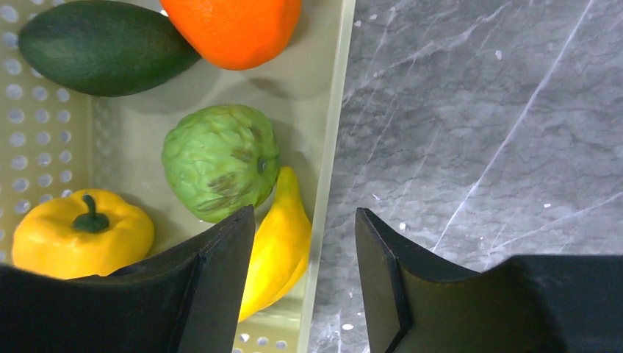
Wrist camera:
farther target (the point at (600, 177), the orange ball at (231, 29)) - The point at (600, 177)
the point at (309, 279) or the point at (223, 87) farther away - The point at (223, 87)
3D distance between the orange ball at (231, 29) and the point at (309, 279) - 131 mm
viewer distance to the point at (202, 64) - 231 mm
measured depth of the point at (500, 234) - 225 mm
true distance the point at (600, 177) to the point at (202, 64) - 285 mm
